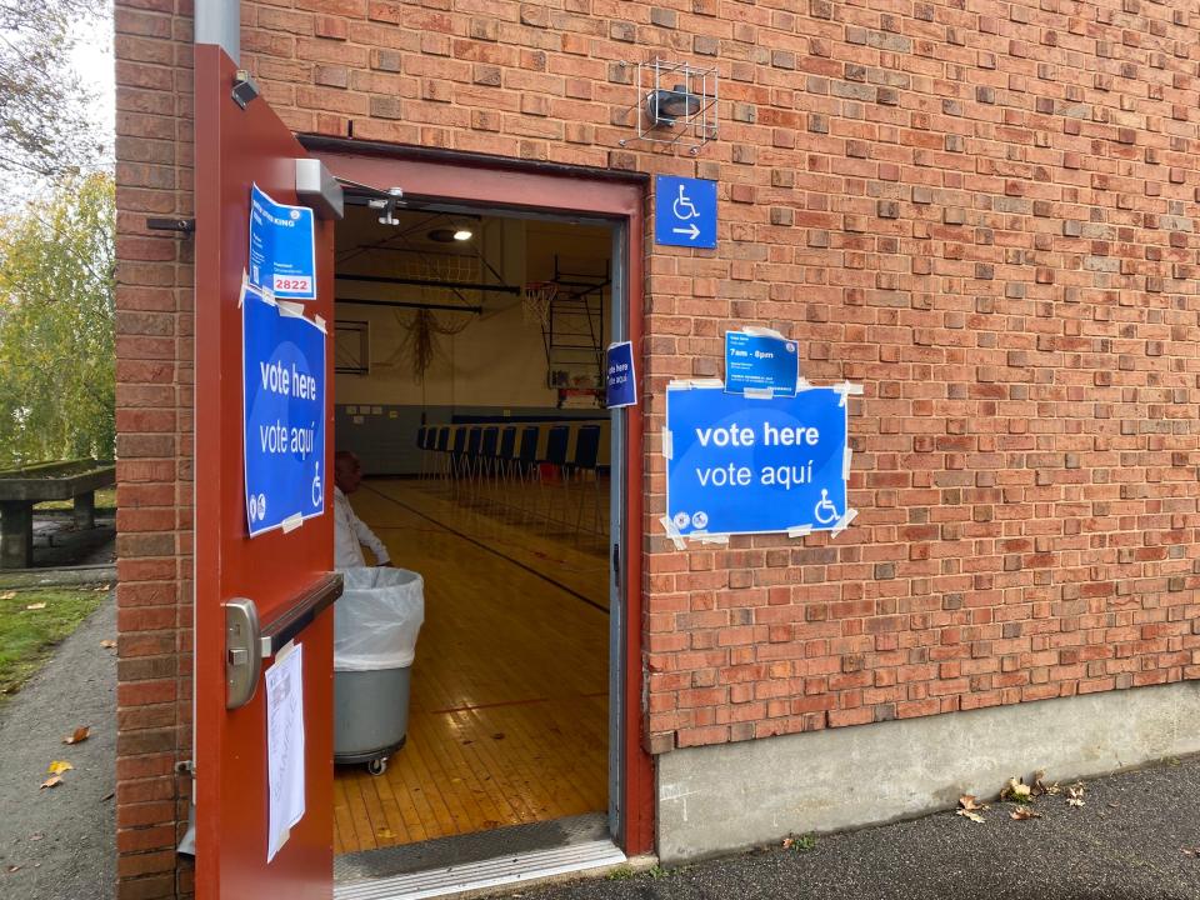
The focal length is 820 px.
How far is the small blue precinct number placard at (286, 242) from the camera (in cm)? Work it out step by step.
Edge pixels: (254, 185), (314, 300)
Real span ≈ 31.0 cm
Span in pixels = √((314 − 254)² + (300 − 185)²) = 130 px
Depth = focal length × real span / span in pixels = 820 × 31.0 / 130 = 195.5 cm
